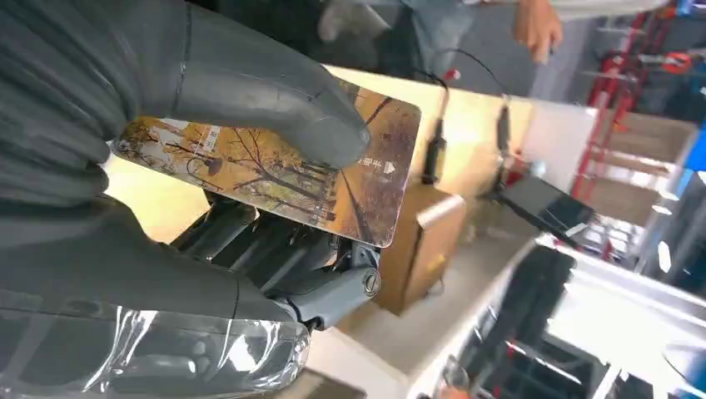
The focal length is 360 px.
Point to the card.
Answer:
(283, 170)

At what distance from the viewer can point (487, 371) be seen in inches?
26.57

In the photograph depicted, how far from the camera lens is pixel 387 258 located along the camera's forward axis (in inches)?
26.55

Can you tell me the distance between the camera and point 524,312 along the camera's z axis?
75.0 centimetres

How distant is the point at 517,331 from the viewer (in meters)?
0.753

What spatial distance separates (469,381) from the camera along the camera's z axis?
631 mm
